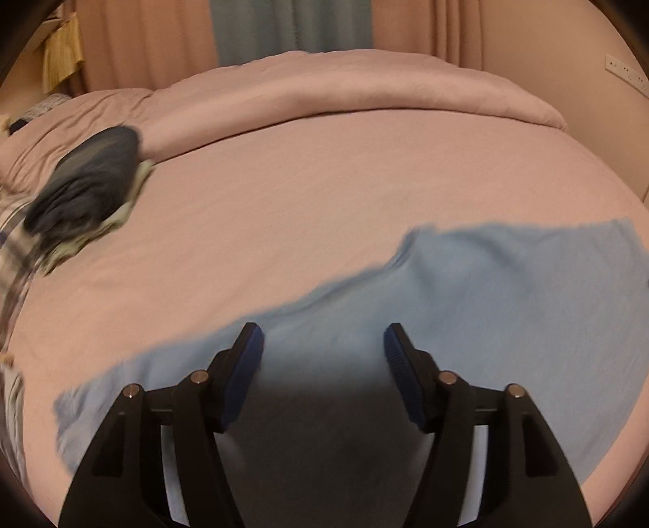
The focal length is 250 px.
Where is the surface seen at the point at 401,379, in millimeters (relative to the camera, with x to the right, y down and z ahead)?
(33, 45, 92)

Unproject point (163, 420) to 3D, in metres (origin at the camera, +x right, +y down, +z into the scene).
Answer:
(-0.056, 0.053, 0.063)

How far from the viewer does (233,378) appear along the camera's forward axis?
8.1cm

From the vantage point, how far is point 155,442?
53 millimetres

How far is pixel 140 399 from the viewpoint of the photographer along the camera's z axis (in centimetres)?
6.1

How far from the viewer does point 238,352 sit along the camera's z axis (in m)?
0.095

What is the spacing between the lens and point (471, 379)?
0.104 meters

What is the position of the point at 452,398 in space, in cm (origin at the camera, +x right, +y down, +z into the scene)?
(4.2, 4.1, 6.5)

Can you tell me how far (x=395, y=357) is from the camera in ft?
0.332

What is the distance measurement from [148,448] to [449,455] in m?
0.085

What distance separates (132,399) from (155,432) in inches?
0.55

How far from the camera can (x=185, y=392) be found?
0.068m

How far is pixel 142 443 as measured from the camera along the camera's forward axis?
0.149ft

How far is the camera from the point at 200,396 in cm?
6.8
